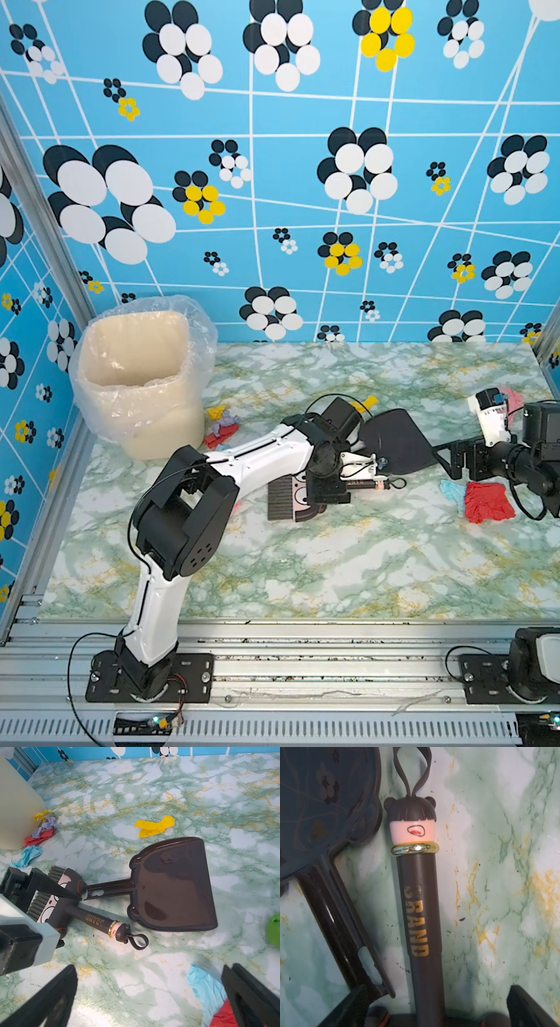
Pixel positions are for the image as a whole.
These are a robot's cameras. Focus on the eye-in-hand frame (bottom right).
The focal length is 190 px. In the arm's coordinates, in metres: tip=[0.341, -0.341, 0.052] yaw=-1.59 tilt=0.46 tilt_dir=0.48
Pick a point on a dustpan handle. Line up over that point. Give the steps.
Dustpan handle: at (343, 935)
Going straight down, the gripper lands at: (445, 967)
Offset right in the image ≈ -0.076 m
Offset up in the image ≈ 0.016 m
Image right, in the arm's axes = (cos(yaw), sin(yaw)) = (cos(-1.59), sin(-1.59)) = (-0.019, -1.000)
Image up, in the arm's axes = (-sin(yaw), cos(yaw)) = (1.000, -0.019)
Move = offset right * image right + offset up * image up = -0.076 * (-0.019, -1.000) + 0.016 * (1.000, -0.019) = (0.017, 0.076) m
New position = tip + move = (0.341, -0.341) + (0.017, 0.076) = (0.358, -0.265) m
Length of the move = sqrt(0.017^2 + 0.076^2) = 0.078 m
Already lined up (within 0.02 m)? 0.078 >= 0.02, so no
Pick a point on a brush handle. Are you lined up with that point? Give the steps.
Brush handle: at (418, 906)
Going straight down, the gripper lands at: (445, 967)
Offset right in the image ≈ -0.014 m
Offset up in the image ≈ 0.039 m
Image right, in the arm's axes = (cos(yaw), sin(yaw)) = (cos(-1.59), sin(-1.59)) = (-0.019, -1.000)
Image up, in the arm's axes = (-sin(yaw), cos(yaw)) = (1.000, -0.019)
Move = offset right * image right + offset up * image up = -0.014 * (-0.019, -1.000) + 0.039 * (1.000, -0.019) = (0.039, 0.013) m
New position = tip + move = (0.341, -0.341) + (0.039, 0.013) = (0.380, -0.328) m
Length of the move = sqrt(0.039^2 + 0.013^2) = 0.041 m
Lined up (within 0.02 m)? 0.041 >= 0.02, so no
